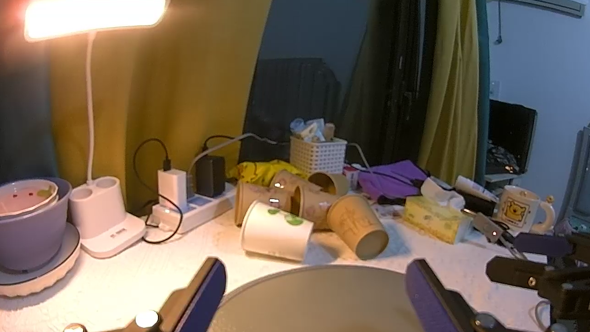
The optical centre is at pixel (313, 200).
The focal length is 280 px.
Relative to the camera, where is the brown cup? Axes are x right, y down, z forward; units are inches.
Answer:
(2.4, 1.9, 14.6)
